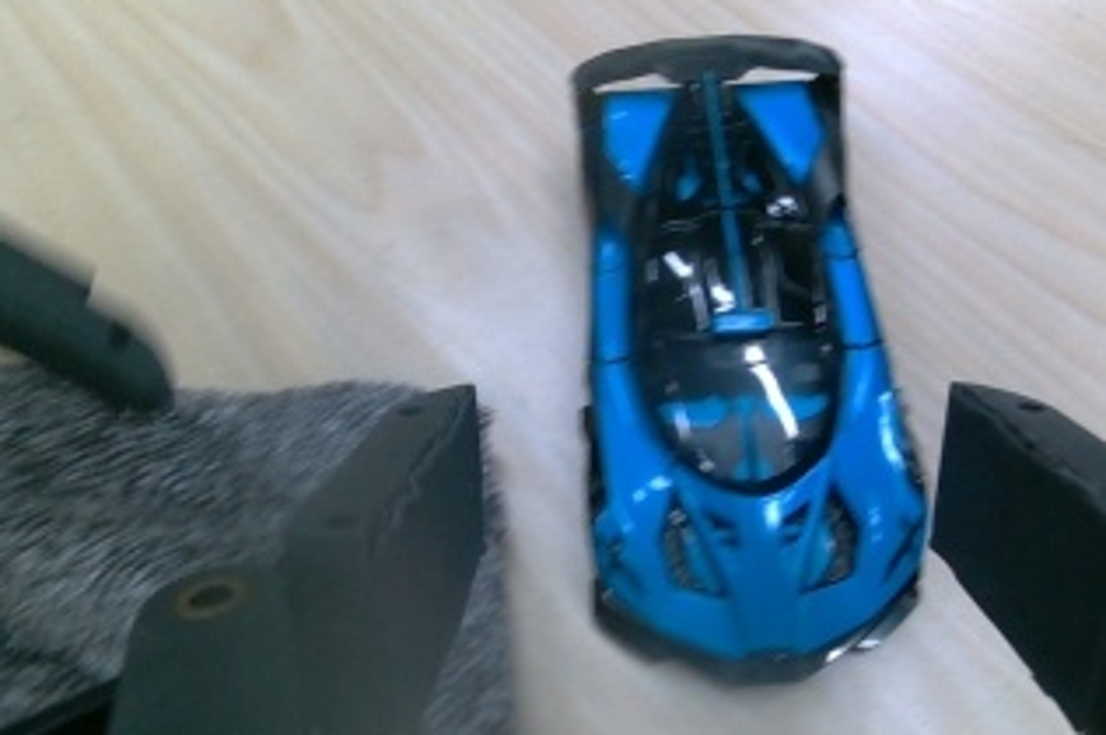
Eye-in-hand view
The blue toy car has a width of 0.06 m.
The distance from the camera to the grey cloth is 0.14 m.
Seen from the camera, the blue toy car lies at a depth of 0.15 m.
